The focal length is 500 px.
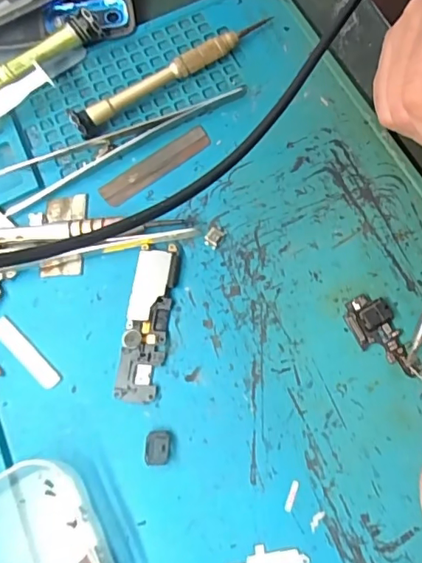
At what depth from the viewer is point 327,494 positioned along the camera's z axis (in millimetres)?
197

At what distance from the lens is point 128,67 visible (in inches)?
10.60

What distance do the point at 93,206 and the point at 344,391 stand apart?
0.469 ft

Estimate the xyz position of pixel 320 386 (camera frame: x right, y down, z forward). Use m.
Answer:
(0.047, 0.042, 0.207)

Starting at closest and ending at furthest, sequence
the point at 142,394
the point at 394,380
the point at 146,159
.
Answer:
1. the point at 394,380
2. the point at 142,394
3. the point at 146,159

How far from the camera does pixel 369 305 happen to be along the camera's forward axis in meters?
0.208

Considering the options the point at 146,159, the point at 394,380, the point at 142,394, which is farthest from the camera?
the point at 146,159

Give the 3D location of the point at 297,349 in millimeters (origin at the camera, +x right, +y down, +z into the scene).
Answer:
(39, 27, 213)

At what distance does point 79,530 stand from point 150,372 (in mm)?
58

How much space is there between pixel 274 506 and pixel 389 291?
0.313 feet

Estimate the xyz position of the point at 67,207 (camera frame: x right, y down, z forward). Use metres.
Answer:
(-0.063, -0.037, 0.253)

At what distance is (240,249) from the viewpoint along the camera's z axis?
0.753 feet

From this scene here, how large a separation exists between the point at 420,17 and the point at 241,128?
0.100 m

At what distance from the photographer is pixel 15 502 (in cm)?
21.8

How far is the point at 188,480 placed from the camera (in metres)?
0.210

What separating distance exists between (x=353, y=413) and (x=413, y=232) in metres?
0.083

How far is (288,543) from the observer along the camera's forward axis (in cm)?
19.6

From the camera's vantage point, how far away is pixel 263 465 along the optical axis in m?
0.205

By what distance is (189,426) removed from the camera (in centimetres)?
21.5

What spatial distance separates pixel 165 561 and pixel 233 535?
26mm

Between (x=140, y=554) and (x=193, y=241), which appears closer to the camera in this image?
(x=140, y=554)
